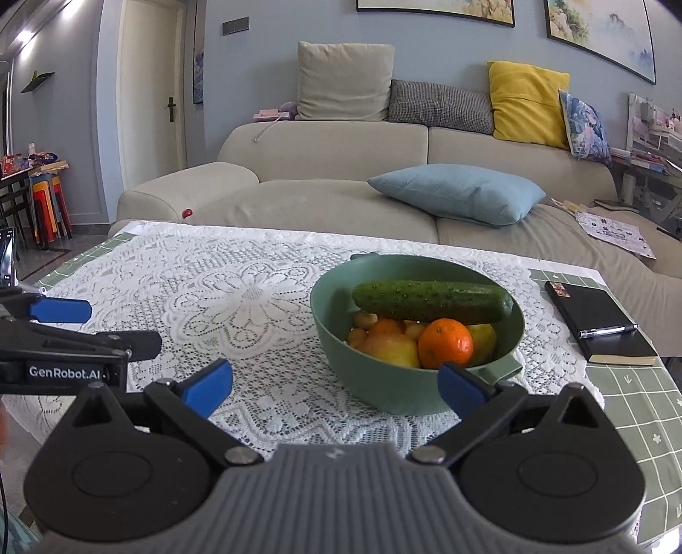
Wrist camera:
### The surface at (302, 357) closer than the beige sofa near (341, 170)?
Yes

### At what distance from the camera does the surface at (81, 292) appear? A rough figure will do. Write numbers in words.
Forty-four centimetres

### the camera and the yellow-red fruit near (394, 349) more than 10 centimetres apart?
Yes

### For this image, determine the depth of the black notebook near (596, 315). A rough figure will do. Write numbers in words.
Thirty-seven centimetres

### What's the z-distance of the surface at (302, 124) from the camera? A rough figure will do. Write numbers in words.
One hundred thirty-three centimetres

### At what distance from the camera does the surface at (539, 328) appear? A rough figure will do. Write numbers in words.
Thirty-seven centimetres

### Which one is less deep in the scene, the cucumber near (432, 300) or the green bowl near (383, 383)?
The green bowl

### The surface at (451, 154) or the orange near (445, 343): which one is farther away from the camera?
The surface at (451, 154)

